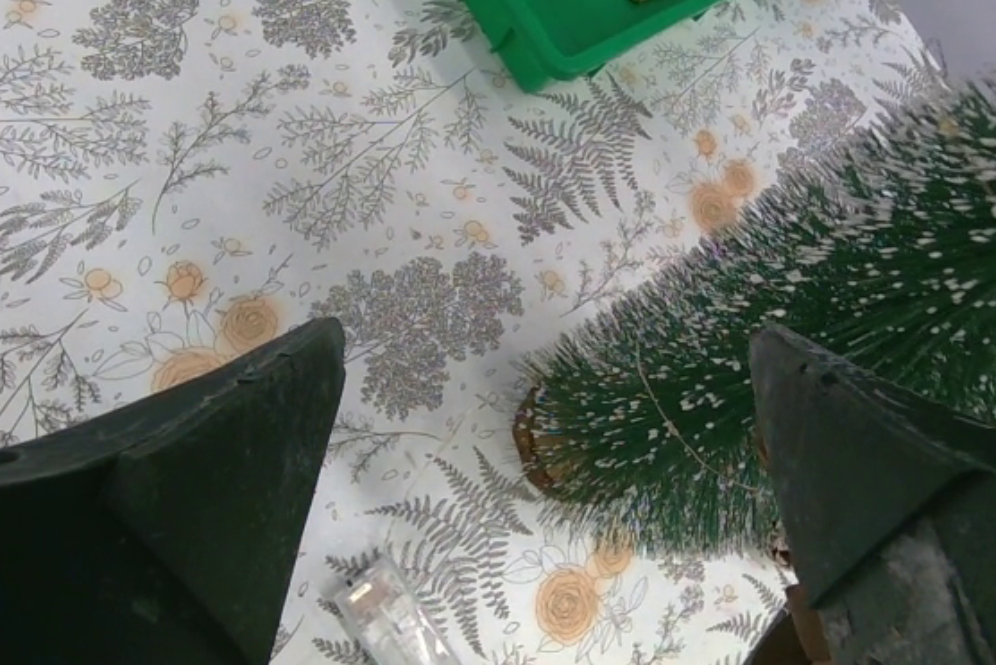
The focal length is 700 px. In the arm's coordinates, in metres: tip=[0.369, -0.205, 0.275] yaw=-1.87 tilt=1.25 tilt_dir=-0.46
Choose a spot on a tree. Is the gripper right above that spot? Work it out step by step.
Tree: pixel (944, 250)
Where the gripper would land: (336, 431)
Gap right in the picture ≈ 0.072 m
Gap up in the picture ≈ 0.017 m
Picture right, in the arm's axes = (cos(yaw), sin(yaw)) = (cos(-1.87), sin(-1.87)) = (-0.295, -0.956)
Picture up, in the arm's axes = (-sin(yaw), cos(yaw)) = (0.956, -0.295)
Move = gap right × picture right + gap up × picture up = 0.072 × (-0.295, -0.956) + 0.017 × (0.956, -0.295) = (-0.005, -0.074) m
Target = tip + move = (0.369, -0.205) + (-0.005, -0.074) = (0.364, -0.279) m
Length of the move = √((-0.005)² + (-0.074)²) = 0.074 m
Lined up (within 0.02 m)? 0.074 ≥ 0.02, so no
